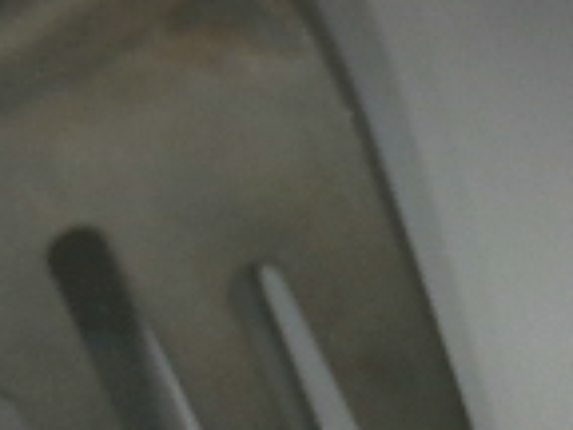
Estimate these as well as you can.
The 3D distance between the point at (x=459, y=400) and the point at (x=527, y=45) comes to 0.03 meters.
In the real scene, the point at (x=435, y=1) and the point at (x=559, y=197) are separated by 0.02 meters, point to point.
The depth of the point at (x=435, y=1) is 0.09 meters.
The image puts the point at (x=459, y=400) at a depth of 0.09 meters.
In this image, the depth of the point at (x=559, y=197) is roughly 0.09 meters.
As far as I can tell, the point at (x=519, y=193) is 0.09 meters from the camera.
